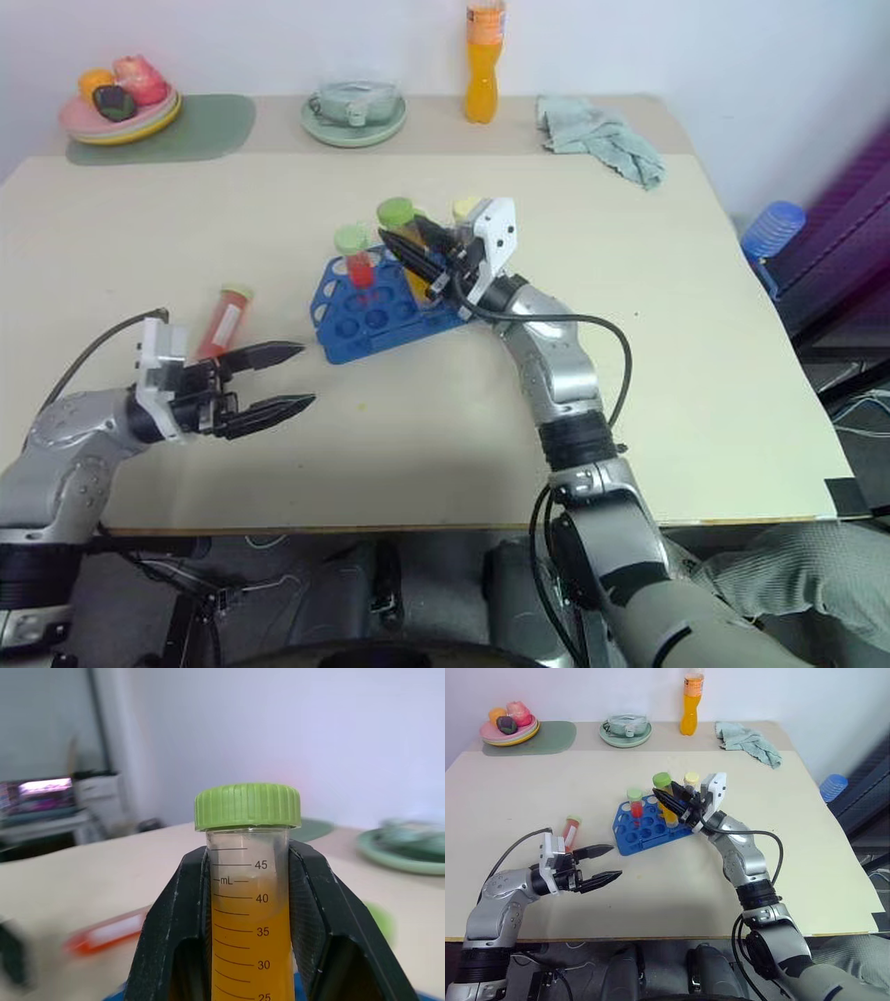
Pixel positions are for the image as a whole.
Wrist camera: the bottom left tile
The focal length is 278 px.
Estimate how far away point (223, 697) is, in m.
0.860
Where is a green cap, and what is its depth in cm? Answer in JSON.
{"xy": [247, 807], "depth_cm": 7.9}
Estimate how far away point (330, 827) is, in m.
0.667
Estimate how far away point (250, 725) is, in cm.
80.7
